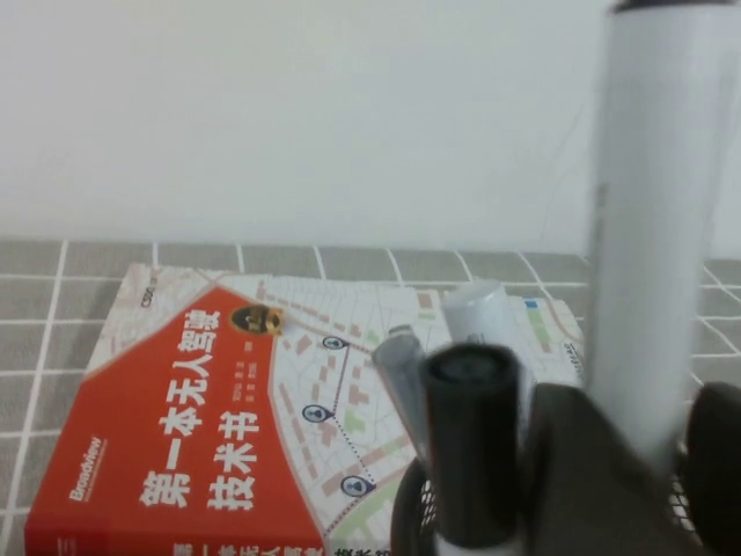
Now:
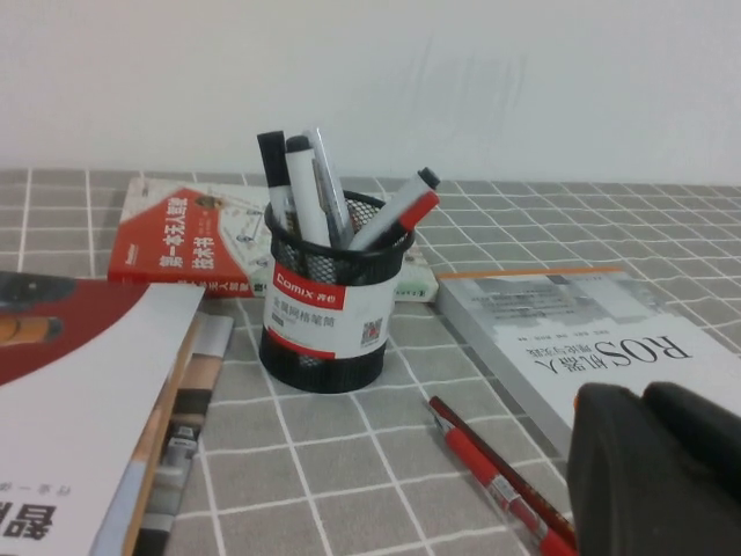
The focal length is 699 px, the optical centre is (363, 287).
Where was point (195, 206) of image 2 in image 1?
[231, 331]
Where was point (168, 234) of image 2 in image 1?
[173, 405]
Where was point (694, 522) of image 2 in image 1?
on the gripper
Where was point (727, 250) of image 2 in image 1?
out of view
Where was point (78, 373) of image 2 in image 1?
out of view
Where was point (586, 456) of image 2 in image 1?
on the gripper
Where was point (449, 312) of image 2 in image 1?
out of view
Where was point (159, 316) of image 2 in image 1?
out of view
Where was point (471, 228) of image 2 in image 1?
[697, 361]
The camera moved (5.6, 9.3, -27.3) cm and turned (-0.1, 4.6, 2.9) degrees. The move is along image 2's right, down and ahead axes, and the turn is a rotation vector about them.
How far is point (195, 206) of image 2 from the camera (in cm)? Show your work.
In image 1: (231, 331)
Lens distortion: small
Without the rotation = (231, 331) rotated by (0.1, -4.6, -2.9) degrees = (174, 339)
Disparity in y = 339 - 206 = 133 px
Pixels from centre = 339 - 287 = 52 px
Depth = (focal length * move down - pixels from centre * move ahead) / disparity = (699 * 9.3 - 52 * (-27.3)) / 133 = (6500.7 - (-1419.6)) / 133 = 7920.3 / 133 = 59.6 cm
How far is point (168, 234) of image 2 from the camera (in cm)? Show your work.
In image 1: (173, 405)
Lens distortion: small
Without the rotation = (173, 405) rotated by (0.1, -4.6, -2.9) degrees = (118, 418)
Disparity in y = 418 - 234 = 184 px
Pixels from centre = 418 - 287 = 131 px
Depth = (focal length * move down - pixels from centre * move ahead) / disparity = (699 * 9.3 - 131 * (-27.3)) / 184 = (6500.7 - (-3576.3)) / 184 = 10077 / 184 = 54.8 cm
